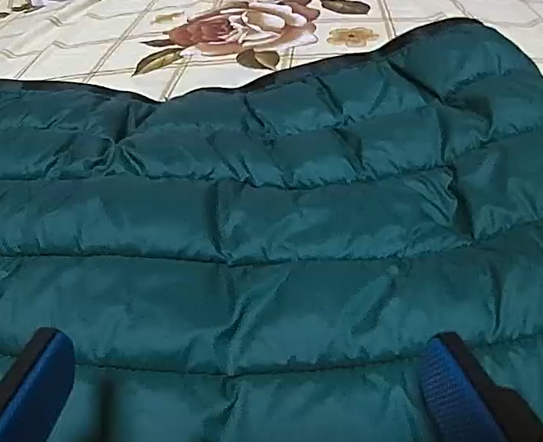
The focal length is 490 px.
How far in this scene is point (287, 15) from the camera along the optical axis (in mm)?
545

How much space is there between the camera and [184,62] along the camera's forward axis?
47.3cm

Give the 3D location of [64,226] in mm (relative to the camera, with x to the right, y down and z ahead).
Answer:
(-74, 2, 165)

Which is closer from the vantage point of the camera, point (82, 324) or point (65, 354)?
point (65, 354)

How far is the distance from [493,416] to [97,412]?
0.344ft

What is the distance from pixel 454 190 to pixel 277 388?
0.10 metres

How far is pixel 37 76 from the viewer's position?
1.648 ft

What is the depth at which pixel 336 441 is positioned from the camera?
121mm

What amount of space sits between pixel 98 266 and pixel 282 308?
6.2 cm

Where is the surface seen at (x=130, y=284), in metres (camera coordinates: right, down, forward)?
(-0.045, 0.020, 0.150)

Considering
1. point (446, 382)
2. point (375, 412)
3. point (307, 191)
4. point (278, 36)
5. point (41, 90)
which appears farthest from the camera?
point (278, 36)

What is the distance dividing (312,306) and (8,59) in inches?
23.43

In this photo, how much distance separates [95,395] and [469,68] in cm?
21.8

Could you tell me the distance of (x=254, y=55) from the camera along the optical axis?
0.47 meters

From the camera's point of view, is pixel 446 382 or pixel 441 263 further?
pixel 441 263

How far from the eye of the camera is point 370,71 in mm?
246

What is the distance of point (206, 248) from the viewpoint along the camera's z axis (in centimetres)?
16.6

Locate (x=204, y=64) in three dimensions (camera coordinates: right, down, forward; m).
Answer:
(-0.065, -0.155, 0.465)

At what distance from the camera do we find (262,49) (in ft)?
1.57

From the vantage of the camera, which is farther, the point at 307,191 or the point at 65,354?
the point at 307,191

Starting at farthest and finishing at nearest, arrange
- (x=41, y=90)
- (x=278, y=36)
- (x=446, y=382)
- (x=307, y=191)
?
(x=278, y=36) → (x=41, y=90) → (x=307, y=191) → (x=446, y=382)

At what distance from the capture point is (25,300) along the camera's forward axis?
0.476ft

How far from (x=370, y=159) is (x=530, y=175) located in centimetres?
6.7
